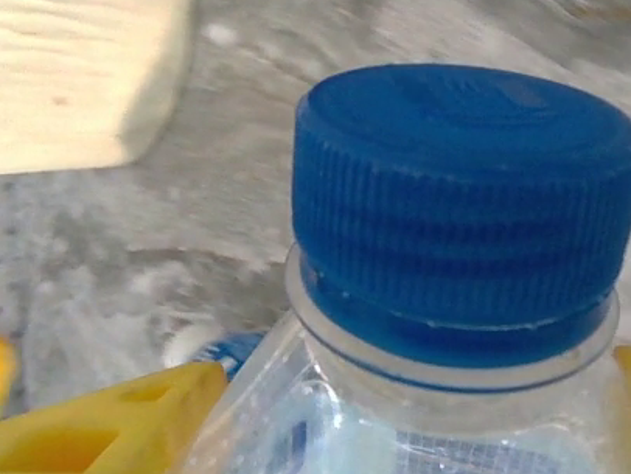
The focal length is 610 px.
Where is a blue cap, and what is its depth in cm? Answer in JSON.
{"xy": [465, 196], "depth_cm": 6.2}
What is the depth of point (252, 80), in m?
0.345
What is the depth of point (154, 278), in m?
0.426
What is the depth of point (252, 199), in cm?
34.4
